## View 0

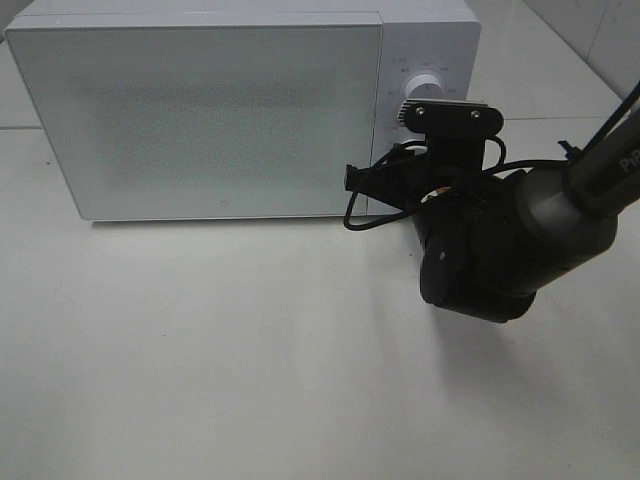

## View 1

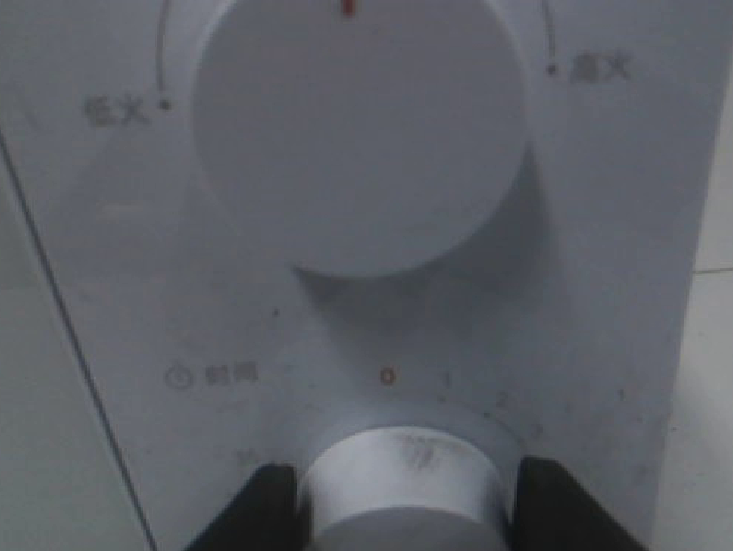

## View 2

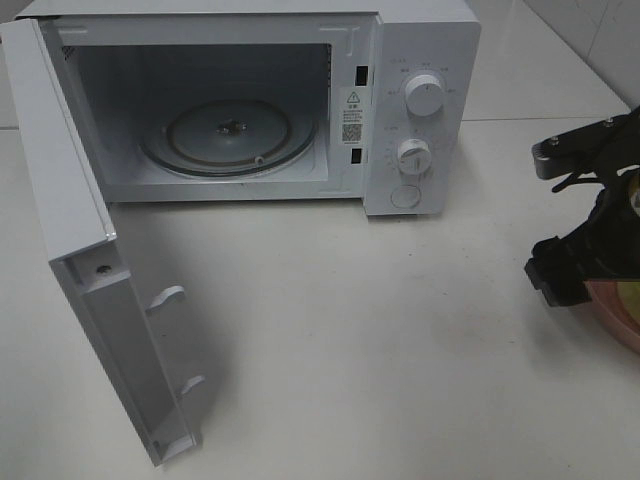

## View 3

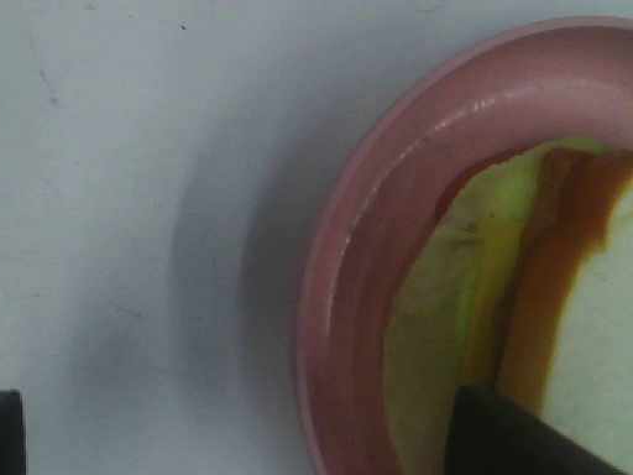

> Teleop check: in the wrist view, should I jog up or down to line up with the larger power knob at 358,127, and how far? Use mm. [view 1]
Up: 64 millimeters.
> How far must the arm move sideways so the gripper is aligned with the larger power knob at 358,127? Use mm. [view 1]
Left: 5 millimeters.
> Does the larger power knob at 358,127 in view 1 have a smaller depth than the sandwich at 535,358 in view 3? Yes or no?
Yes.
